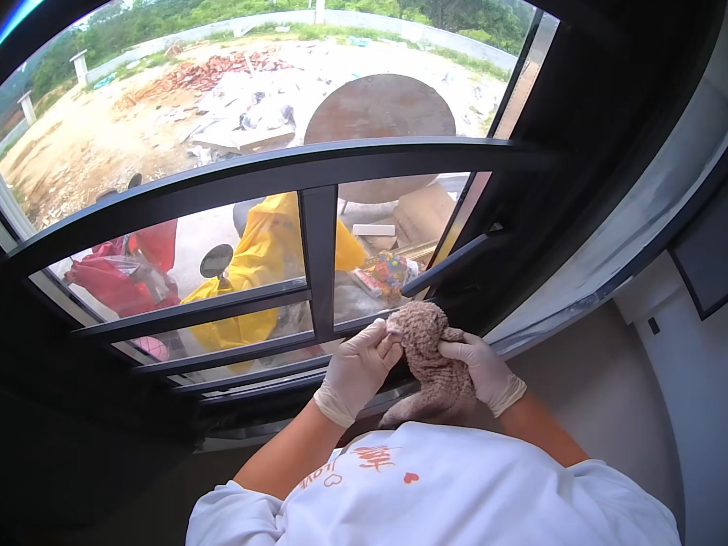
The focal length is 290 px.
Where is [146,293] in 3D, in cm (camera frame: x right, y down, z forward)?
(-102.1, 9.2, 110.0)

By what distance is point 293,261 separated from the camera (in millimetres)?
1102

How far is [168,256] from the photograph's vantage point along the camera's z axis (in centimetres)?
126.3

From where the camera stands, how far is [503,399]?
322mm

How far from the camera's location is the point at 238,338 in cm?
85.2

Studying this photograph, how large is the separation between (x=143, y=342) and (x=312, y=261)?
4.239ft

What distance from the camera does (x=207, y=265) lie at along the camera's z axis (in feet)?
2.216

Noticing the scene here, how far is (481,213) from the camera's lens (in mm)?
283

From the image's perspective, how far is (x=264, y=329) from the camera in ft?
3.000

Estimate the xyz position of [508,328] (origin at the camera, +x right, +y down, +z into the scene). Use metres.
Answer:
(0.638, 0.245, 1.175)

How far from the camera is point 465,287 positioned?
413 mm

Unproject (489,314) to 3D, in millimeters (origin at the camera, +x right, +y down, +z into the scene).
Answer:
(205, 68, 446)

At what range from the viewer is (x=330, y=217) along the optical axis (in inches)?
7.40
